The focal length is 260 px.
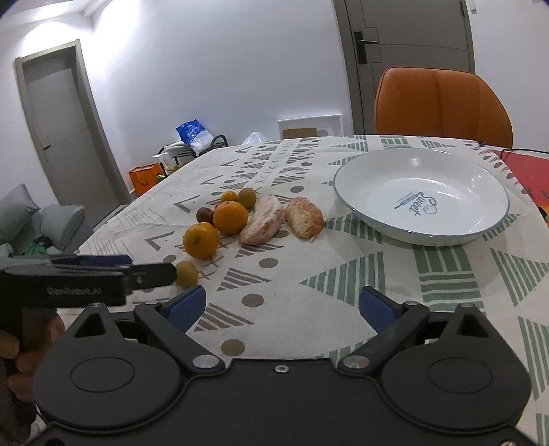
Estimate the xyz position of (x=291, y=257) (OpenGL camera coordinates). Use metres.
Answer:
(0.009, -0.029, -0.245)

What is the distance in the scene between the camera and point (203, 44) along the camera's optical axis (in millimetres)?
1508

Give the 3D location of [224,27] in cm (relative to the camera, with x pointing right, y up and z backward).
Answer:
(-41.0, 143.0, -139.2)

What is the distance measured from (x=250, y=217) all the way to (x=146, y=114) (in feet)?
7.656

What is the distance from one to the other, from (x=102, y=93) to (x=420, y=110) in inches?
111.51

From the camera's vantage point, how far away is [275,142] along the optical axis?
0.579m

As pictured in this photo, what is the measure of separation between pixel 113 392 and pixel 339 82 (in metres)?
1.764

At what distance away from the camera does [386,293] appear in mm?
186

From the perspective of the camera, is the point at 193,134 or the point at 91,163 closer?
the point at 193,134

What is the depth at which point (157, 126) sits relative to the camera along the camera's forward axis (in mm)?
2046

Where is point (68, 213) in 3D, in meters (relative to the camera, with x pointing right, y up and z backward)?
(-1.343, 0.085, -1.193)

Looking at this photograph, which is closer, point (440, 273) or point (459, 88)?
point (440, 273)

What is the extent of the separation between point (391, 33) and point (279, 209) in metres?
1.594

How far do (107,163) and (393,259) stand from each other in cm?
287.9

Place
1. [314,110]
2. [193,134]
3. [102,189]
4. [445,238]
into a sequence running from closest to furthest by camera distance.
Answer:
[445,238] → [314,110] → [193,134] → [102,189]

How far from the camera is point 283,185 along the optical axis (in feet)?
1.190

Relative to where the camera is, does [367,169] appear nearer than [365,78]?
Yes

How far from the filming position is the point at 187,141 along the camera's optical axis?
1826 millimetres

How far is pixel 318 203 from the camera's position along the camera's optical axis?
312 millimetres

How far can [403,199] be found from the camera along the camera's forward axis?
0.280 meters

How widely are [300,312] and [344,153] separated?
0.329m

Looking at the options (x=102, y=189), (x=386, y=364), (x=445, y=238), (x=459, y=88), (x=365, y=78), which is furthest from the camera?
(x=102, y=189)

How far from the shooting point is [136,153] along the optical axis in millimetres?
2306
